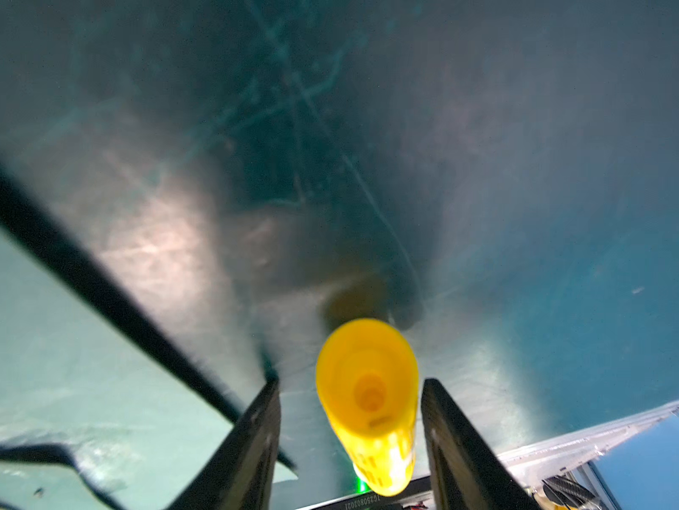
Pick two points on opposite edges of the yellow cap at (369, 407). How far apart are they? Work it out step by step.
True size ≈ 2.5 cm
Edge pixels: (323, 407), (416, 407)
Apparent size = 416 - 323 = 93 px
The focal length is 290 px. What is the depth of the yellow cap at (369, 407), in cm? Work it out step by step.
Distance from the camera = focal length * true size / apparent size = 290 * 2.5 / 93 = 7.8 cm
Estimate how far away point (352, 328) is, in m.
0.08
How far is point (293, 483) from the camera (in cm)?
21.1
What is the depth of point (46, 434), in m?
0.10
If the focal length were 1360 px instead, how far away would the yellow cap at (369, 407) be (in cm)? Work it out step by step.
Distance from the camera = focal length * true size / apparent size = 1360 * 2.5 / 93 = 36.6 cm
